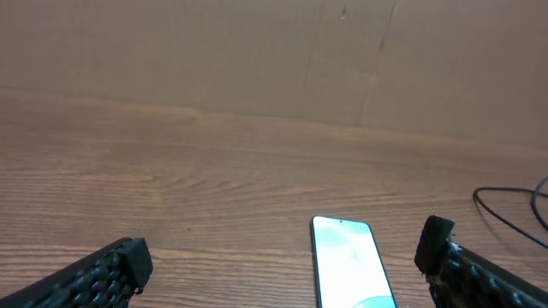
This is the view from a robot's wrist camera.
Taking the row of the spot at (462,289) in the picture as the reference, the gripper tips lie above it.
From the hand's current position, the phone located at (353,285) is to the right.
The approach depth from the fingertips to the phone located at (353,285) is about 12 cm.
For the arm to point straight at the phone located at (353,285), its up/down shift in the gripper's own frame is 16 cm down.
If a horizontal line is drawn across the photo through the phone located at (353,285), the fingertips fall above it.
